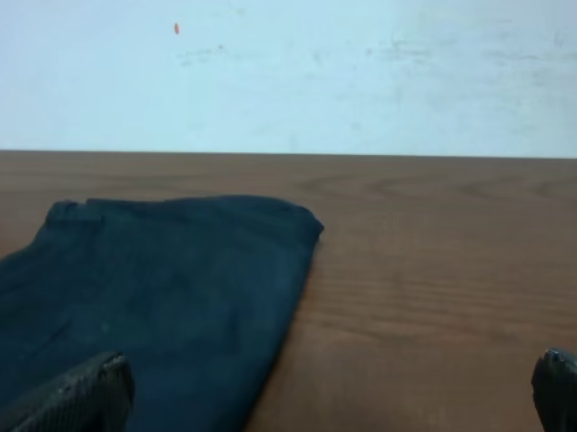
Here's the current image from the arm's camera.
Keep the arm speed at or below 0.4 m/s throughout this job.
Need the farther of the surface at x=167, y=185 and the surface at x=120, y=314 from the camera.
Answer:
surface at x=167, y=185
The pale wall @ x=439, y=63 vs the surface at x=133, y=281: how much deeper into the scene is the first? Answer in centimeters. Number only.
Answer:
20.0
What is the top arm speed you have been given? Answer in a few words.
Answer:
0.4 m/s
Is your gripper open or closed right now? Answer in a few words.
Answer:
It is open.
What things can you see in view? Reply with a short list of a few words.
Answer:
Dark cloth, wooden surface, pale wall, gripper fingertips
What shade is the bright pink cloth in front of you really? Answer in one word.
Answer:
Dark
